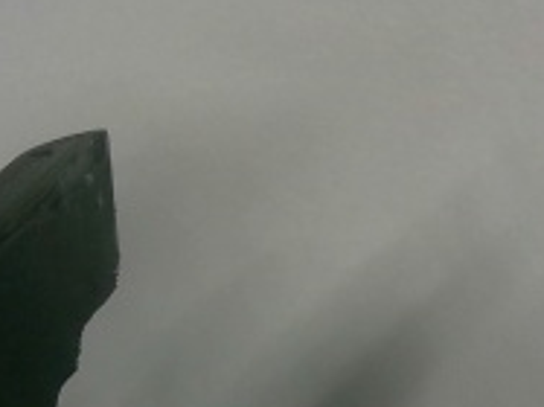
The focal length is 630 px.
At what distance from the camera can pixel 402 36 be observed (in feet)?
0.583

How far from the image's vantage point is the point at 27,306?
0.246ft

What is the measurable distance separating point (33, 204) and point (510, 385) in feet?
0.350

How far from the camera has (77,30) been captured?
0.521ft

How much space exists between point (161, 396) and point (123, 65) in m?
0.079

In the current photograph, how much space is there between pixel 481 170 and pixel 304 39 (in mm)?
59

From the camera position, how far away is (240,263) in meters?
0.139

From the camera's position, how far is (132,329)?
129mm

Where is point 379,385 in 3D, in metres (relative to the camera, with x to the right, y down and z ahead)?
(0.022, 0.037, 0.132)

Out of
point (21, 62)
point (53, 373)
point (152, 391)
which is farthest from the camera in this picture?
point (21, 62)

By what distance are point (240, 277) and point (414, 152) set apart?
5.7 cm

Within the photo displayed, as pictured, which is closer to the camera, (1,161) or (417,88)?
(1,161)

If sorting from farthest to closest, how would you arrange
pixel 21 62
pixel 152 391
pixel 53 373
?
1. pixel 21 62
2. pixel 152 391
3. pixel 53 373

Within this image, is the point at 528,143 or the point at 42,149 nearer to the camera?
the point at 42,149

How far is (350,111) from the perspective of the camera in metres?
0.162

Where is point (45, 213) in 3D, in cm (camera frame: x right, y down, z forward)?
(-2.7, 0.1, 7.9)

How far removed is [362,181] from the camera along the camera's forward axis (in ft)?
0.503

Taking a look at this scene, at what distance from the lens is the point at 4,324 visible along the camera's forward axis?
0.070 metres

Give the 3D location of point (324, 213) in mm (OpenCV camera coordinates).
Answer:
(12, 2, 147)

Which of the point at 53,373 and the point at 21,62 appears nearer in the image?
the point at 53,373

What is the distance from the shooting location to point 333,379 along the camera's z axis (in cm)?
13.1

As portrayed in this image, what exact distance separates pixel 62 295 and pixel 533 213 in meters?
0.120

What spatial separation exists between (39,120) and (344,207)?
2.87 inches
